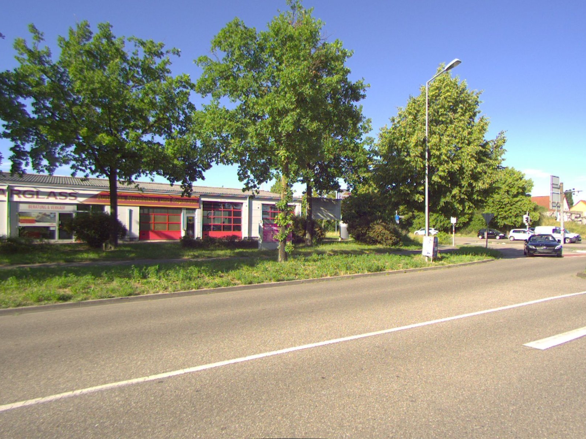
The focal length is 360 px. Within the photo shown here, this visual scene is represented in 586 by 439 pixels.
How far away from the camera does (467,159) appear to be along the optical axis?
16653 millimetres

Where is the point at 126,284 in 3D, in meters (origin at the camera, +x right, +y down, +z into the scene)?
(-4.22, 1.58, 9.12)

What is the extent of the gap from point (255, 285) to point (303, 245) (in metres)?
12.1

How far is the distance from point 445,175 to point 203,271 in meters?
12.4

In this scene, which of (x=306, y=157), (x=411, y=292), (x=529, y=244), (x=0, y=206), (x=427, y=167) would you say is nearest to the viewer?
(x=411, y=292)

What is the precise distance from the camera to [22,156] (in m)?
16.8

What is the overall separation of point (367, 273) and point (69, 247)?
1436cm

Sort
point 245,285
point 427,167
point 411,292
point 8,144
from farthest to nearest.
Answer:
point 427,167 > point 8,144 > point 245,285 > point 411,292

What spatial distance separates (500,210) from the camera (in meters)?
65.2

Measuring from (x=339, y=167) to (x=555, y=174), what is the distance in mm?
28746

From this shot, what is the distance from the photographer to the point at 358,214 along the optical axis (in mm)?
33112

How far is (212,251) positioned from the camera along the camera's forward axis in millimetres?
19020

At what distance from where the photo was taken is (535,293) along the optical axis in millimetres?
8647

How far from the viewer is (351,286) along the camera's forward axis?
9932 mm

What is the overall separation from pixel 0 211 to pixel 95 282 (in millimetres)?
21348

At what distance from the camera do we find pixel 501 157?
17011mm

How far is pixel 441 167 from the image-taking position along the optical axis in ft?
55.5

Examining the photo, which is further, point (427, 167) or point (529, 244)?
point (529, 244)

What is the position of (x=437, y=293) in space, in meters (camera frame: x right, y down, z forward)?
(3.47, 1.72, 8.67)

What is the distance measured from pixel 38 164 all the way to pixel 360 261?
45.7 ft

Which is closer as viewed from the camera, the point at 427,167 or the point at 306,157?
the point at 306,157

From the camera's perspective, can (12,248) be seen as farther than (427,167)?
No

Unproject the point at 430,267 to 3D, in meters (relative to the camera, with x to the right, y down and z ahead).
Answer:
(5.73, 1.92, 15.04)
